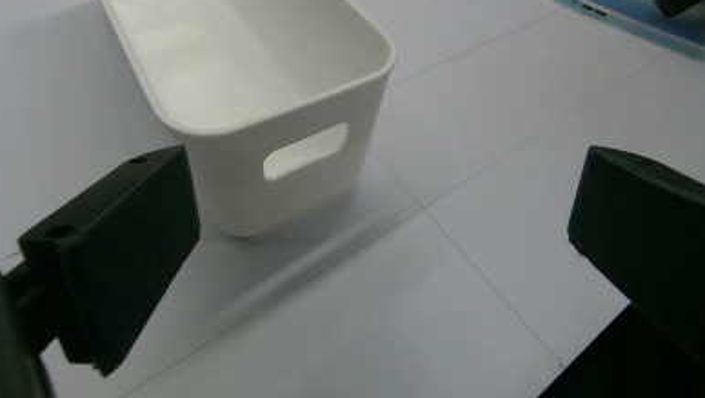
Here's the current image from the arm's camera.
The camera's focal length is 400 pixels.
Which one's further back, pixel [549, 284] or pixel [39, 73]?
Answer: Looks like pixel [39, 73].
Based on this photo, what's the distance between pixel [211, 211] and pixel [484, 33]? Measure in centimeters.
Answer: ~27.2 cm
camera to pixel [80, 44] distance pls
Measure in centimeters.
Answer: It's roughly 28.3 cm from the lens.
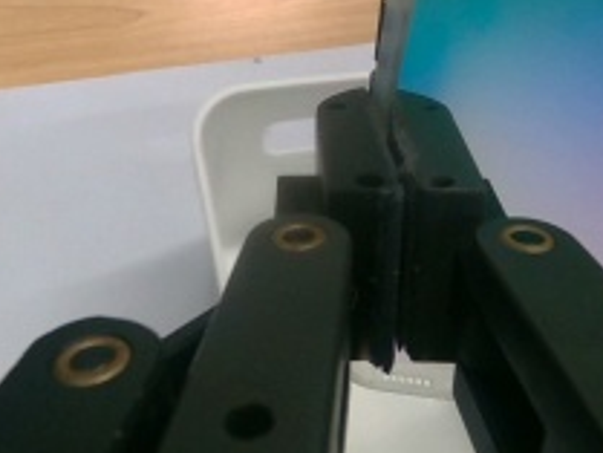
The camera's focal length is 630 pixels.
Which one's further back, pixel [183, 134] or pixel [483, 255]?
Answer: Looks like pixel [183, 134].
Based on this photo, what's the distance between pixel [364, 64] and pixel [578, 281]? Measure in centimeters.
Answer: ~28.9 cm
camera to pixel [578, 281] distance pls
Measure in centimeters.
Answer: It's roughly 7.0 cm from the lens.
